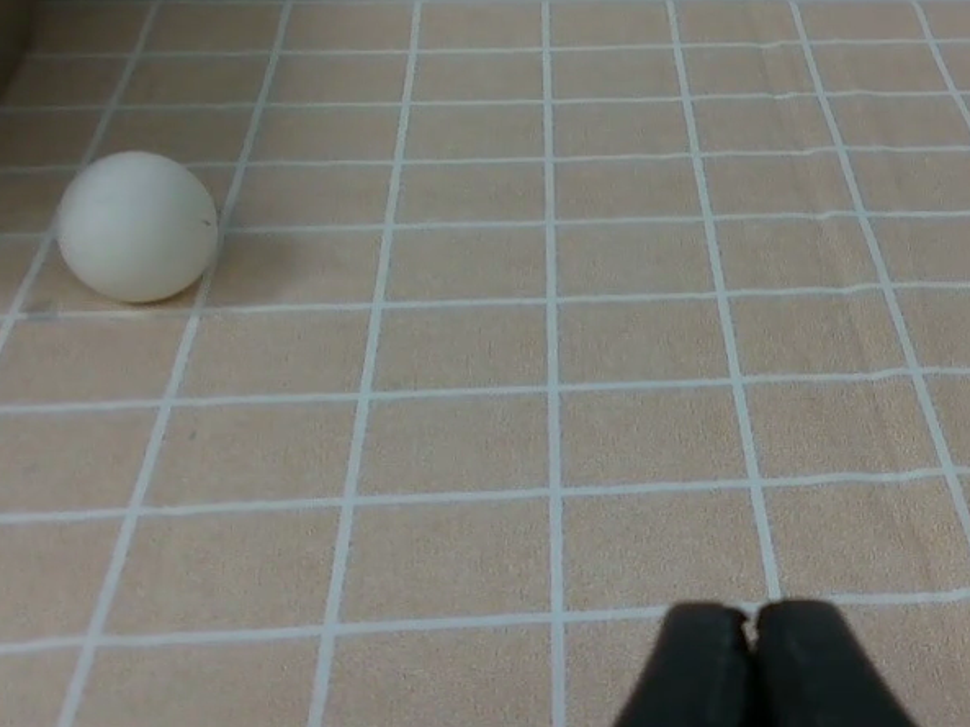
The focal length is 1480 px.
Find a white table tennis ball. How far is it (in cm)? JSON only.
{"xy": [136, 203], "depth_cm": 39.1}
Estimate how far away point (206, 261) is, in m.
0.41
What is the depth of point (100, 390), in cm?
38.3
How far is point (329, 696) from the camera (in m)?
0.30
